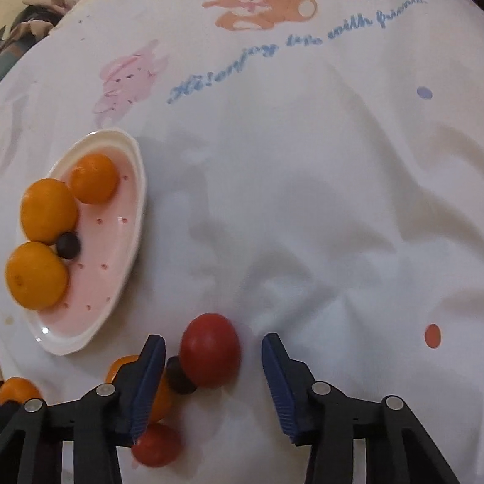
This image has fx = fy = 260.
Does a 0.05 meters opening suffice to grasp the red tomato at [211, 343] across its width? yep
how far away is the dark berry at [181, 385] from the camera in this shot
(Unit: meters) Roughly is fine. 0.13 meters
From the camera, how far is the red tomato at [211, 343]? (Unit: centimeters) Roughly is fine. 12 centimeters
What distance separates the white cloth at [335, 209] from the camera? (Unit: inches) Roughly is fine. 4 inches
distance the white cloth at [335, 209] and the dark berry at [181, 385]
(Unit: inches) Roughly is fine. 5 inches
